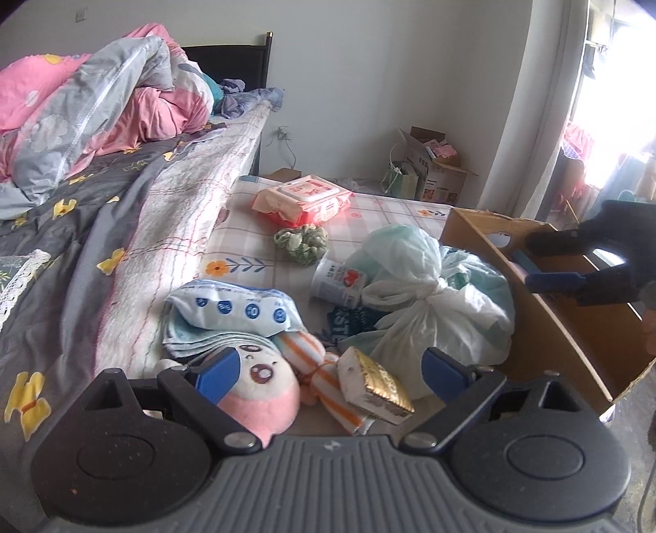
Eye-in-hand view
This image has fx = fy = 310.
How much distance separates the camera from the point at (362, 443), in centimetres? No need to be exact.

6 cm.

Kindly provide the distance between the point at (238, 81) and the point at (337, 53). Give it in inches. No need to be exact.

25 in.

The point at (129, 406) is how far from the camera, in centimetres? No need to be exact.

6 cm.

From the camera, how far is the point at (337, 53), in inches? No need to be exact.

59 in.

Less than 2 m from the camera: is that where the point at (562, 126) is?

Yes.

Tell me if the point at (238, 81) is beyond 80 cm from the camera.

Yes.

